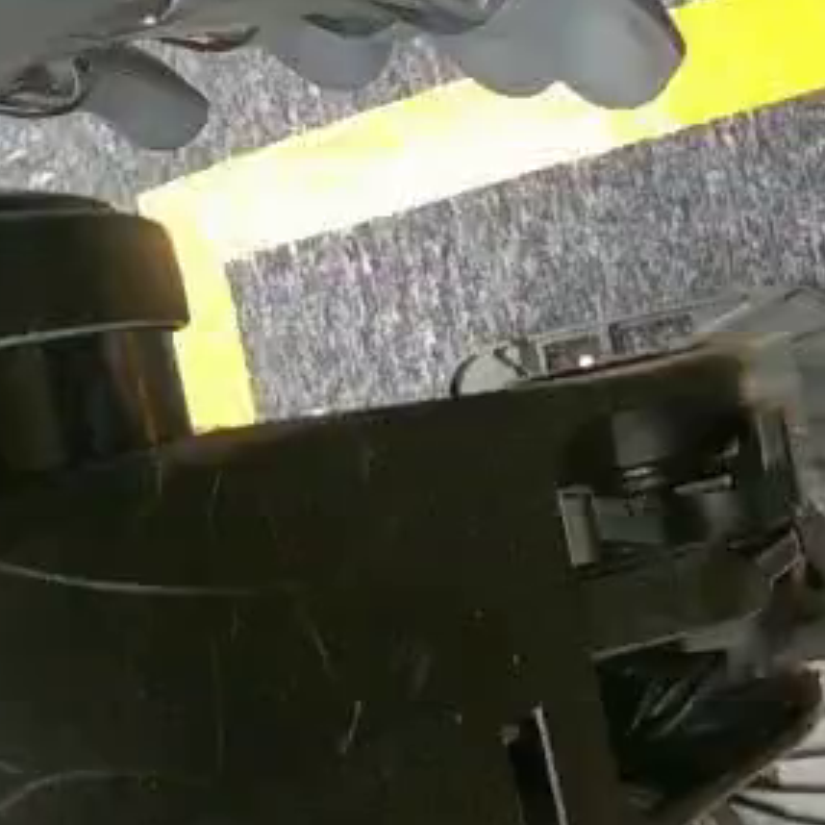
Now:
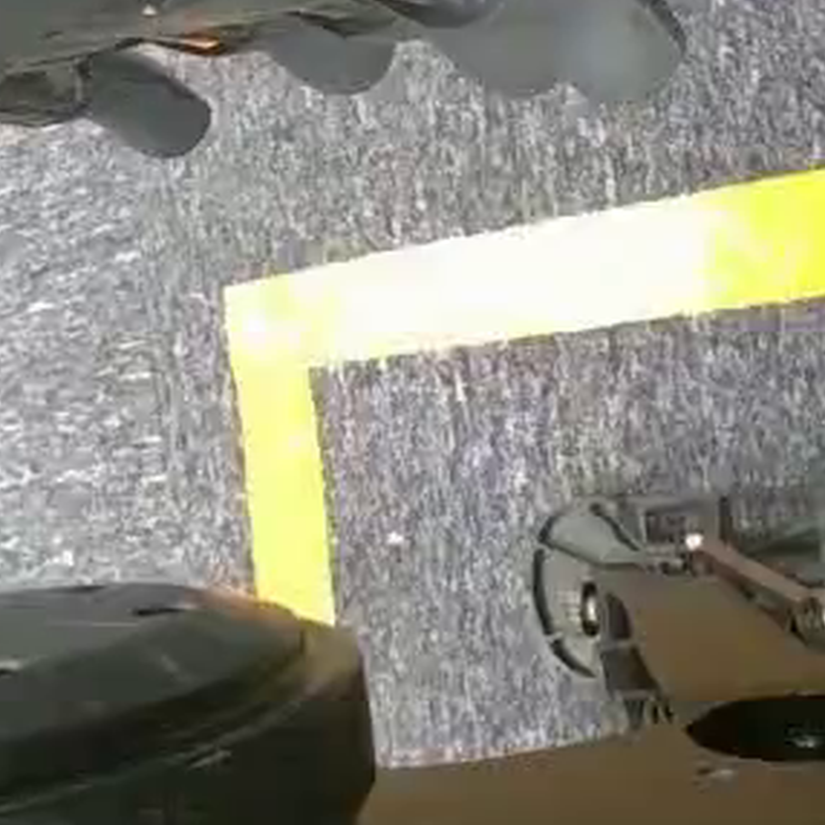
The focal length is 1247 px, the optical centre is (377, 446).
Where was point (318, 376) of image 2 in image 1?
[234, 268]
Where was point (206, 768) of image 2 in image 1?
[19, 230]
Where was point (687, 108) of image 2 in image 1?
out of view
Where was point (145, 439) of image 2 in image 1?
hidden
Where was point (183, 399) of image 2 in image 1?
hidden
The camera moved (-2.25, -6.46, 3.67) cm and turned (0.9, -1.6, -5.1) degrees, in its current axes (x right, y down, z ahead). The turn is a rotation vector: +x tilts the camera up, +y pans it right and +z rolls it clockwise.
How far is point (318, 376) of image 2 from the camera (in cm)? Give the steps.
Match in image 1: (234, 268)
Lens distortion: small
With the camera's turn undone = (234, 268) rotated by (-0.9, 1.6, 5.1) degrees = (285, 278)
Disparity in y = 278 − 376 = -98 px
Pixels from centre = 278 − 446 = -168 px
Depth = (focal length × move down − pixels from centre × move ahead) ÷ disparity = (1247 × (-6.46) − (-168) × 3.67) ÷ (-98) = (-8055.62 − (-616.56)) ÷ (-98) = -7439.06 ÷ (-98) = 75.9 cm
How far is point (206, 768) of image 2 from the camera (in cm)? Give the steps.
Match in image 1: (19, 230)
Lens distortion: small
With the camera's turn undone = (19, 230) rotated by (-0.9, 1.6, 5.1) degrees = (77, 223)
Disparity in y = 223 − 768 = -545 px
Pixels from centre = 223 − 446 = -223 px
Depth = (focal length × move down − pixels from centre × move ahead) ÷ disparity = (1247 × (-6.46) − (-223) × 3.67) ÷ (-545) = (-8055.62 − (-818.41)) ÷ (-545) = -7237.21 ÷ (-545) = 13.3 cm
